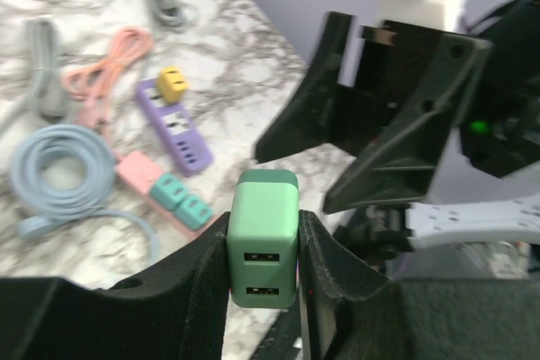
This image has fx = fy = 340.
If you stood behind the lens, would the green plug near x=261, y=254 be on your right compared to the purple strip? Yes.
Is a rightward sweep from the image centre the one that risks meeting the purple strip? No.
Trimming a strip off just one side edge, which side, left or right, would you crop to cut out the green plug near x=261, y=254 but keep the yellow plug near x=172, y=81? Right.
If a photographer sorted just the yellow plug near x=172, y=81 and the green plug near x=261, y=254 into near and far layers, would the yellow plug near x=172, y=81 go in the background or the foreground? The background.
